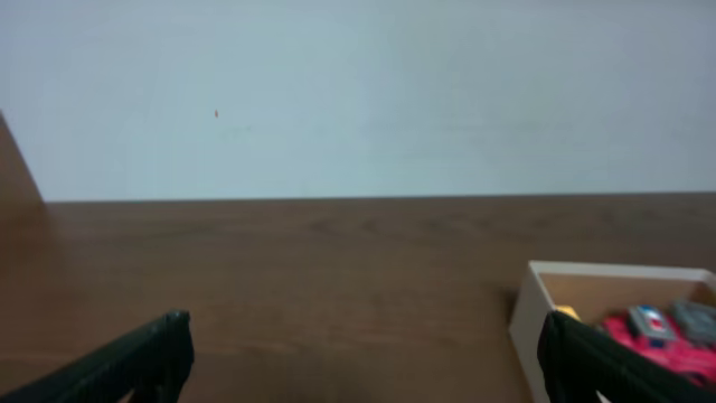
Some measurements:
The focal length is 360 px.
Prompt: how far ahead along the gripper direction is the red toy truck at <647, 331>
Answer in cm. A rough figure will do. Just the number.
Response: 19

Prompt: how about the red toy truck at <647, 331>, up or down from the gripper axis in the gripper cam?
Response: down

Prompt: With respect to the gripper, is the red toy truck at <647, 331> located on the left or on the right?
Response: right

